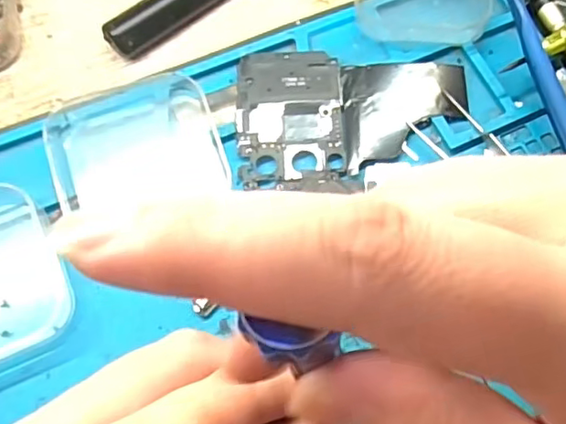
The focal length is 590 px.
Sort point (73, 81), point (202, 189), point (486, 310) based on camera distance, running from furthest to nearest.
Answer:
point (73, 81), point (202, 189), point (486, 310)

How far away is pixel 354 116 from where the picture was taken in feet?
0.832

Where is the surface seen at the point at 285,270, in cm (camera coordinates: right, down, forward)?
(0.1, 0.8, 8.0)

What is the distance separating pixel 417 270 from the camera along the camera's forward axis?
0.076m

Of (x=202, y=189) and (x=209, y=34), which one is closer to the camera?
(x=202, y=189)

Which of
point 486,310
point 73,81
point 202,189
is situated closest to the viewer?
point 486,310

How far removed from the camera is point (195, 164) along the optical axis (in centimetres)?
25.4

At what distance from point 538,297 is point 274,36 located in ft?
0.741

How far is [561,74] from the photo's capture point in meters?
0.247

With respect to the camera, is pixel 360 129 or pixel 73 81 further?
pixel 73 81

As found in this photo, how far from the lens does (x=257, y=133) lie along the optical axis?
0.256 metres

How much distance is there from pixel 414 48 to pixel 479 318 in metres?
0.213

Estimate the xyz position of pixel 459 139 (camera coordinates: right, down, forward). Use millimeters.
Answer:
(77, -32, 244)

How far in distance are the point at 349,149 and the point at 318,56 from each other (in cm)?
4.9

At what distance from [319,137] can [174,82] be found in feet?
0.227

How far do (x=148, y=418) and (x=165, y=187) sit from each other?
0.119 metres

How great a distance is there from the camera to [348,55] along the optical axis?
0.876 feet

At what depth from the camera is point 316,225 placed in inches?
3.16

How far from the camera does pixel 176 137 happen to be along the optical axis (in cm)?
26.1

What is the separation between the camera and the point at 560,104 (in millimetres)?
224

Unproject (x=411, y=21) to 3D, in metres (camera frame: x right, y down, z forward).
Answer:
(0.062, -0.091, 0.271)

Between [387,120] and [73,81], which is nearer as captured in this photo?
[387,120]

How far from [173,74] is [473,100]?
134 millimetres
